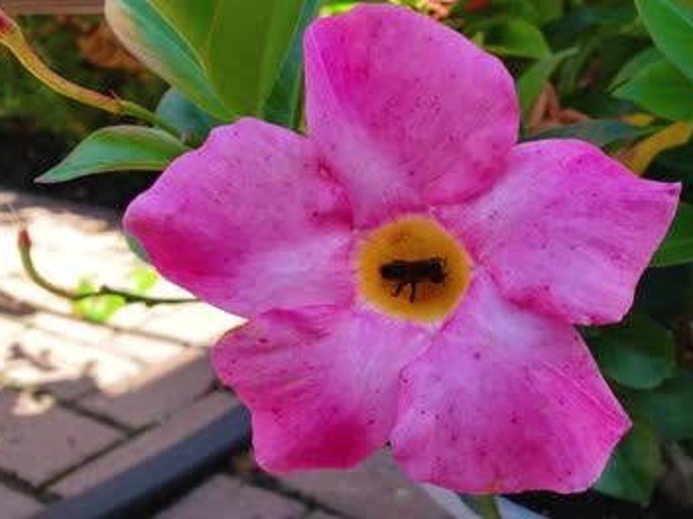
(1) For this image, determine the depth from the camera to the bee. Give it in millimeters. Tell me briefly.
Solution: The depth of the bee is 224 mm.
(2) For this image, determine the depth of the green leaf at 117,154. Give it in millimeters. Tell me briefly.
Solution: The depth of the green leaf at 117,154 is 251 mm.
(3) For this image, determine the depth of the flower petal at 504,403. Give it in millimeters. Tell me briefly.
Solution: The depth of the flower petal at 504,403 is 207 mm.
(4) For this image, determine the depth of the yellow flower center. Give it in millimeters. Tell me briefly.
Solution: The depth of the yellow flower center is 224 mm.
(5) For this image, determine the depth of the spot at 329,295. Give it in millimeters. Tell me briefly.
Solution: The depth of the spot at 329,295 is 218 mm.
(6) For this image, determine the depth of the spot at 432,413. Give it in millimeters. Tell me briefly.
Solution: The depth of the spot at 432,413 is 209 mm.
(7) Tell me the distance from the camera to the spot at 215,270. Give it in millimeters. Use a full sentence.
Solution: From the look of it, the spot at 215,270 is 206 mm from the camera.
